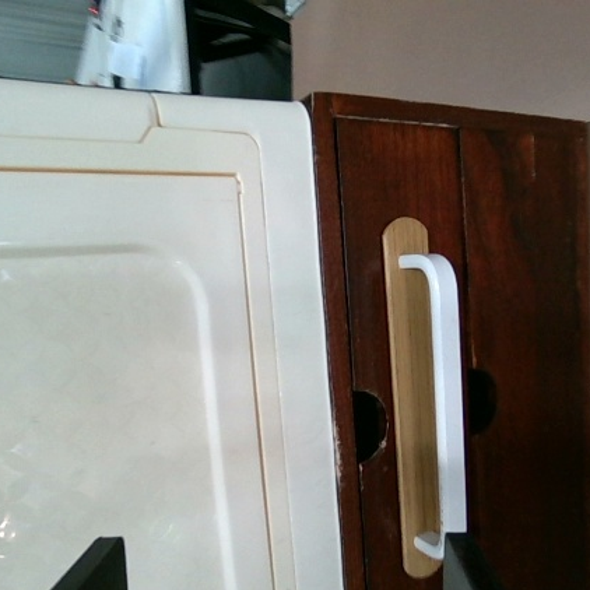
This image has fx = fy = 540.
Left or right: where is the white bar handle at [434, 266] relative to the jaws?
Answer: Right
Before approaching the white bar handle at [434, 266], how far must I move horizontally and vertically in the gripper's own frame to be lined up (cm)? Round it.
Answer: 7 centimetres to the right, 7 centimetres up
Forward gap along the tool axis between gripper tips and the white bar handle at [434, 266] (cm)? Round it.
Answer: 13 centimetres
